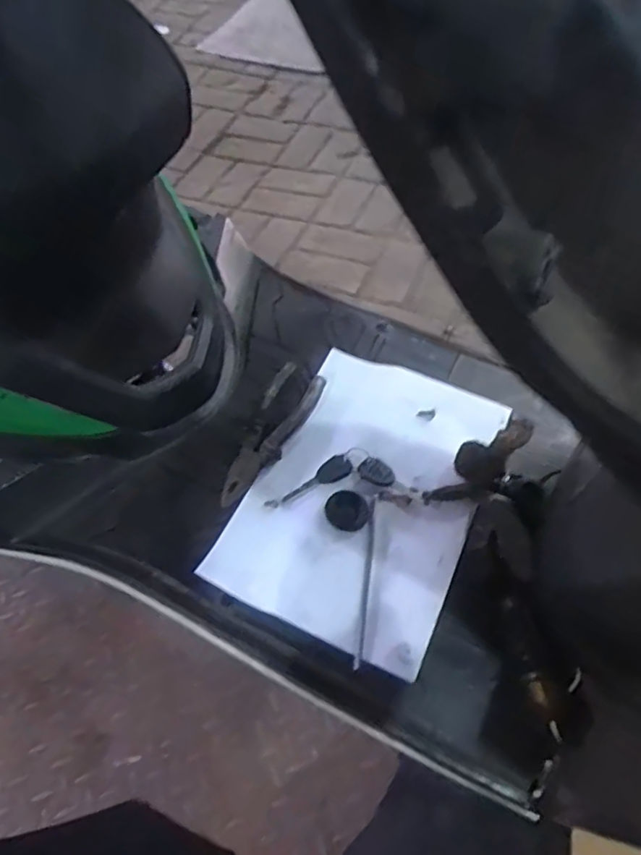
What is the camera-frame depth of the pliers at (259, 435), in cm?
59.3
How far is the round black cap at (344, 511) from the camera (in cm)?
54.9
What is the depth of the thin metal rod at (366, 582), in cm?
51.6
